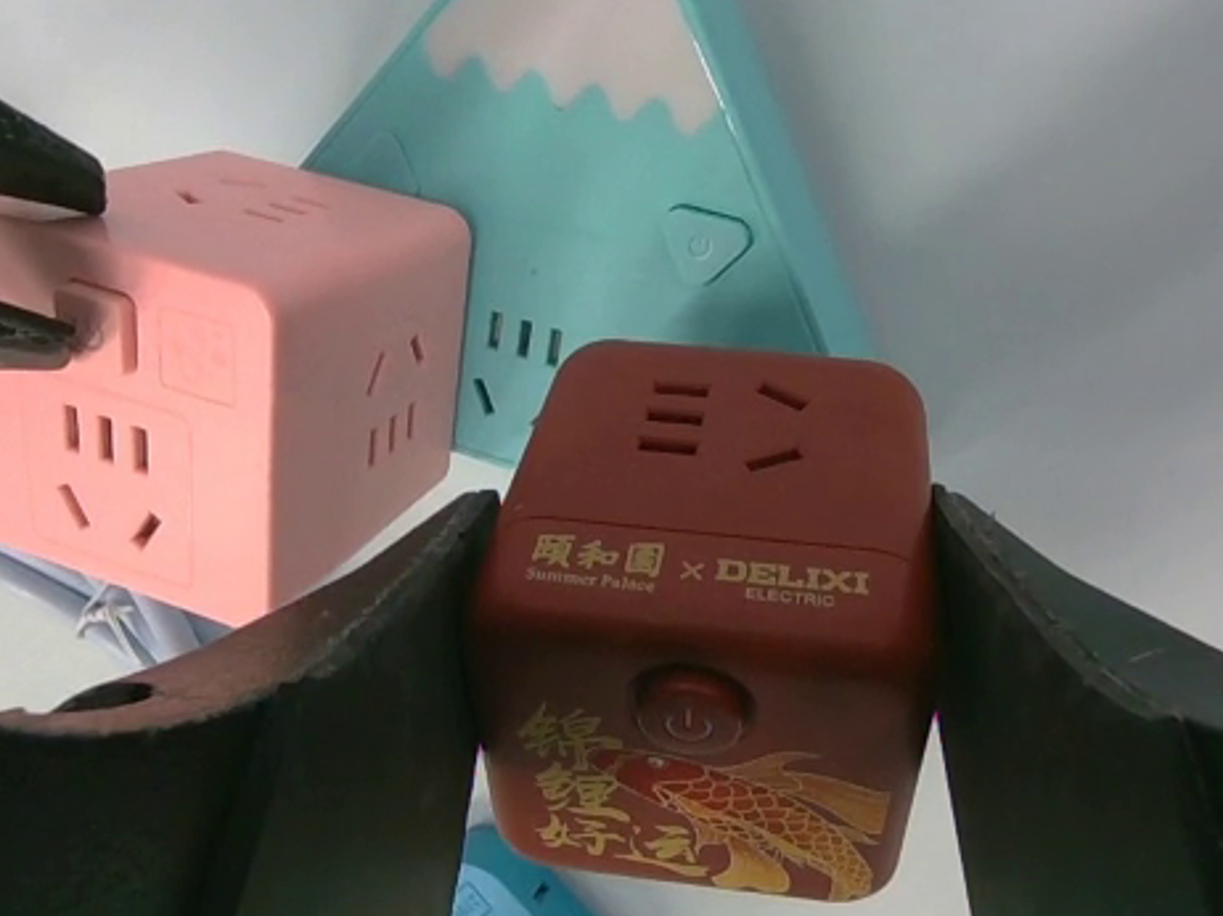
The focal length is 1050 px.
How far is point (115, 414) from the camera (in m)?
0.158
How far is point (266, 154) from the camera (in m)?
0.251
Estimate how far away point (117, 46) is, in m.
0.256
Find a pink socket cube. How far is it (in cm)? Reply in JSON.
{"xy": [252, 411], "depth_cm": 15.3}
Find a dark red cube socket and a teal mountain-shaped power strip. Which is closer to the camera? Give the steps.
Dark red cube socket: pixel (705, 604), depth ≈ 12.1 cm
Teal mountain-shaped power strip: pixel (581, 96), depth ≈ 19.0 cm
Comparison: 12.1 < 19.0
Closer to the camera: dark red cube socket
